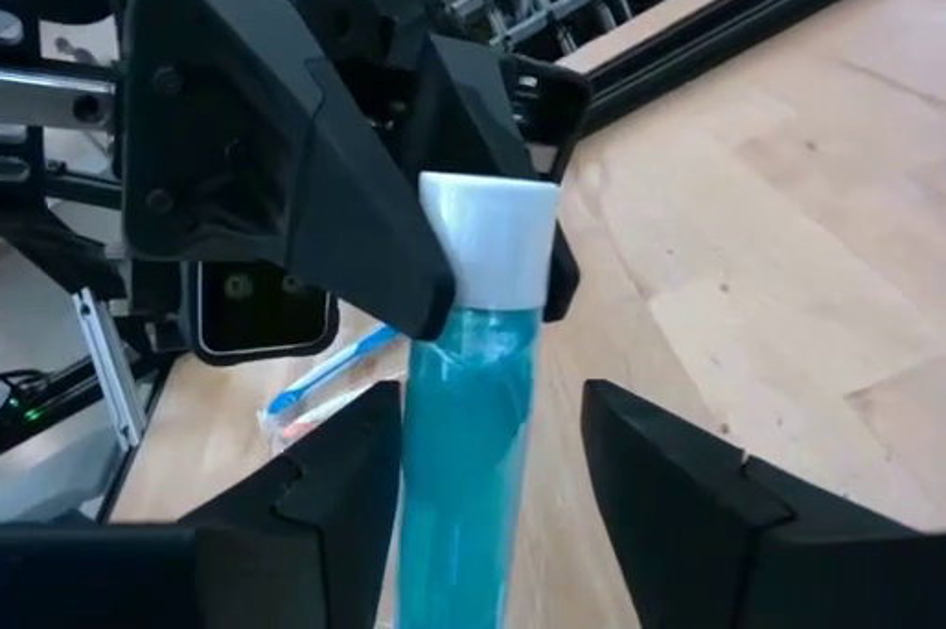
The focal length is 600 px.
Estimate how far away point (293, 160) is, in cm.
10.2
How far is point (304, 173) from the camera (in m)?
0.100
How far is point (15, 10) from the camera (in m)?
0.117
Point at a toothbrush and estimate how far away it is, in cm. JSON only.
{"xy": [302, 383], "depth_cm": 42.5}
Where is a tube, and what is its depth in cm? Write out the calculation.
Location: (490, 214)
Edges: (405, 399), (530, 408)
Size in the image = sqrt((530 - 405)^2 + (408 - 399)^2) = 125 px
True size: about 2.0 cm
Distance = focal length * true size / size in the image = 600 * 2.0 / 125 = 9.6 cm
